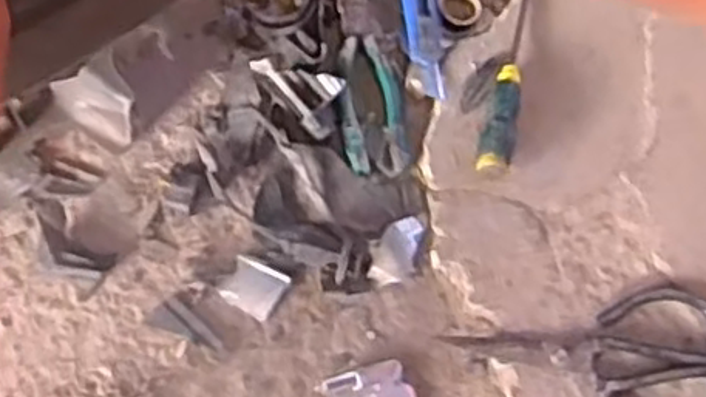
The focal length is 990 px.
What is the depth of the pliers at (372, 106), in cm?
86.7
